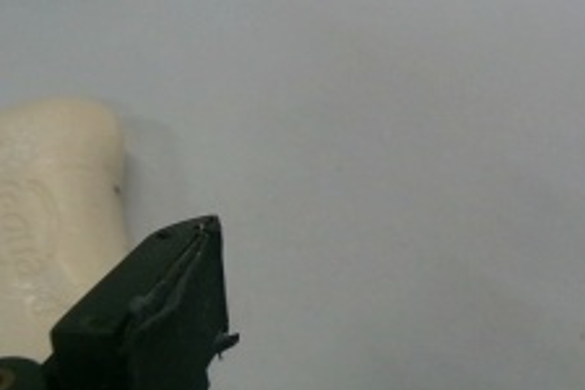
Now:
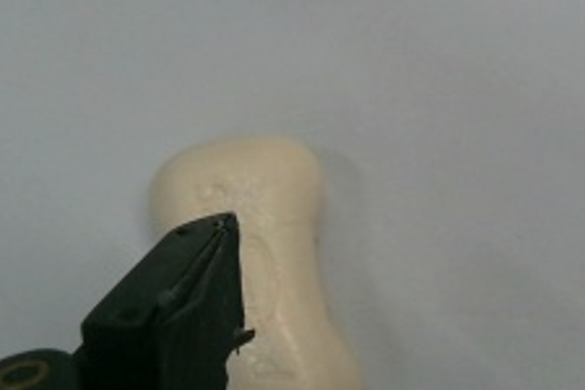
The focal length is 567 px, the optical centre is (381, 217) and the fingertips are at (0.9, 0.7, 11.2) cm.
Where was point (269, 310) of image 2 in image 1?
[49, 249]
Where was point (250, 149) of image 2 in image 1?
[33, 104]
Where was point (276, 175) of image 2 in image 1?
[61, 123]
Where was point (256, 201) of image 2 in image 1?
[35, 148]
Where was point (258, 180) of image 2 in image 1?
[39, 128]
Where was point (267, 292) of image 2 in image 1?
[46, 231]
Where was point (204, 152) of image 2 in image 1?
out of view
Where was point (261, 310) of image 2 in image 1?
[40, 250]
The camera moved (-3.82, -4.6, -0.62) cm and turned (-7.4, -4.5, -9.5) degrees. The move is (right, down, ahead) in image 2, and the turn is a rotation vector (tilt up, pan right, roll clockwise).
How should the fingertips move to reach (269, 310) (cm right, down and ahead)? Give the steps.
Match in image 1: (49, 249)
Lens distortion: small
Without the rotation = (49, 249) rotated by (7.4, 4.5, 9.5) degrees = (109, 126)
Disparity in y = 126 − 310 = -184 px
Pixels from centre = 126 − 217 = -91 px
Depth = (focal length × move down − pixels from centre × move ahead) / disparity = (567 × (-4.6) − (-91) × (-0.62)) / (-184) = (-2608.2 − 56.42) / (-184) = -2664.62 / (-184) = 14.5 cm
Right of the camera = (x − centre x) × depth / focal length = (269 − 381) × 14.5 / 567 = -2.9 cm
Down from the camera = (y − centre y) × depth / focal length = (310 − 217) × 14.5 / 567 = 2.4 cm
Offset = (right, down, depth) − fingertips = (-2.9, 2.4, 14.5) − (0.9, 0.7, 11.2) = (-3.8, 1.7, 3.3) cm
Would closing now pinch that exact spot? no
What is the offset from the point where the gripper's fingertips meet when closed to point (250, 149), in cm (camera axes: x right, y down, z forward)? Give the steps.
Match in image 1: (33, 104)
Lens distortion: small
Without the rotation = (33, 104) rotated by (7.4, 4.5, 9.5) degrees = (108, -21)
Disparity in y = -21 − 149 = -170 px
Pixels from centre = -21 − 217 = -238 px
Depth = (focal length × move down − pixels from centre × move ahead) / disparity = (567 × (-4.6) − (-238) × (-0.62)) / (-170) = (-2608.2 − 147.56) / (-170) = -2755.76 / (-170) = 16.2 cm
Right of the camera = (x − centre x) × depth / focal length = (250 − 381) × 16.2 / 567 = -3.7 cm
Down from the camera = (y − centre y) × depth / focal length = (149 − 217) × 16.2 / 567 = -1.9 cm
Offset = (right, down, depth) − fingertips = (-3.7, -1.9, 16.2) − (0.9, 0.7, 11.2) = (-4.6, -2.6, 5.0) cm
Would closing now pinch that exact spot? no
